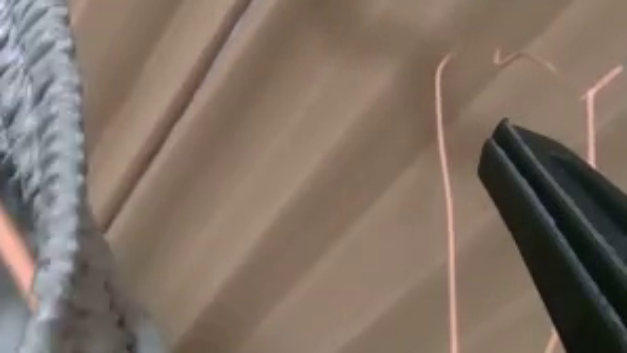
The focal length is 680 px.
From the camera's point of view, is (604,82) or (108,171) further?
(108,171)

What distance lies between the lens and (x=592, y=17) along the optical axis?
2.266 ft

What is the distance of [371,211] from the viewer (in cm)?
87.3

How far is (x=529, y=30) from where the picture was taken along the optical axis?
71.5 cm

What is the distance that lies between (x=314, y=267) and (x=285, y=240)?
0.176 ft

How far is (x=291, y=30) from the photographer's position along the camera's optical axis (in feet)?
2.66

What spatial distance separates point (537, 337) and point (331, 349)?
10.98 inches

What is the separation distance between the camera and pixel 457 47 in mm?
751

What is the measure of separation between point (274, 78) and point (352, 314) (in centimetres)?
33.6

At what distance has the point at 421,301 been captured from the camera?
0.89 metres

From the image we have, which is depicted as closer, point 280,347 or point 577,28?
point 577,28

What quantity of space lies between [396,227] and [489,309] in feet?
0.46

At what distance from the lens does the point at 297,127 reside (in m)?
0.87

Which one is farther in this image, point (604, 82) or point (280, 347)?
point (280, 347)

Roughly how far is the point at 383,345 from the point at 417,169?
0.873 feet

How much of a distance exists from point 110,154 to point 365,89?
16.07 inches

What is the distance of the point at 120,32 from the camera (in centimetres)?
86.3

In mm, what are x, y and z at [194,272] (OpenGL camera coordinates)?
(-185, -149, -1050)

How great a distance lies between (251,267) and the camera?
995mm

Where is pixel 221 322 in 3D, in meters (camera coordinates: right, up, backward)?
(-0.144, -0.229, -1.068)

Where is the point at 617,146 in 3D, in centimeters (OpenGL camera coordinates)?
(29.0, 3.0, -73.1)
